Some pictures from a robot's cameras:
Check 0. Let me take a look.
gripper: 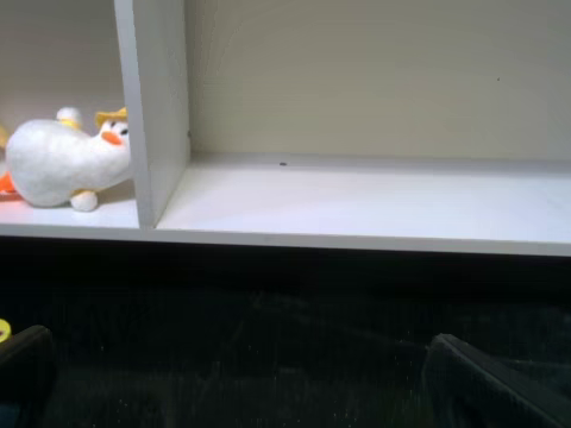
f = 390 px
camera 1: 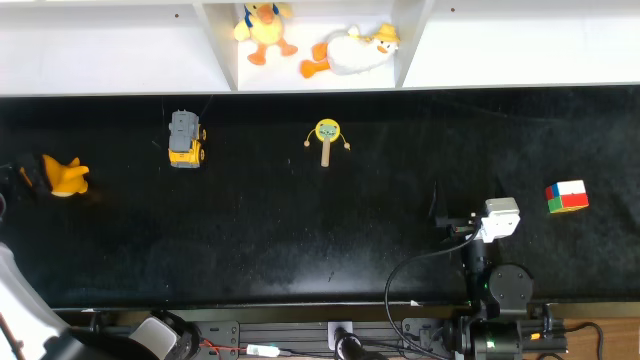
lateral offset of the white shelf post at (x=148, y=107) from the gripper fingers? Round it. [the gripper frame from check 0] 8 centimeters left.
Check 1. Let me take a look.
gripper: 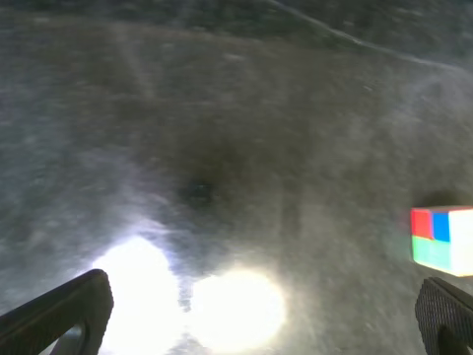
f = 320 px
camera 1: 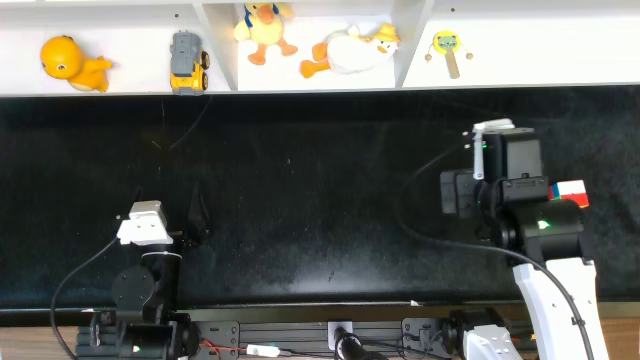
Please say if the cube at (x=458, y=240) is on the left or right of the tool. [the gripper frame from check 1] Right.
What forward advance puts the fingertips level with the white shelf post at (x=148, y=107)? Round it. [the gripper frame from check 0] 23 centimeters.
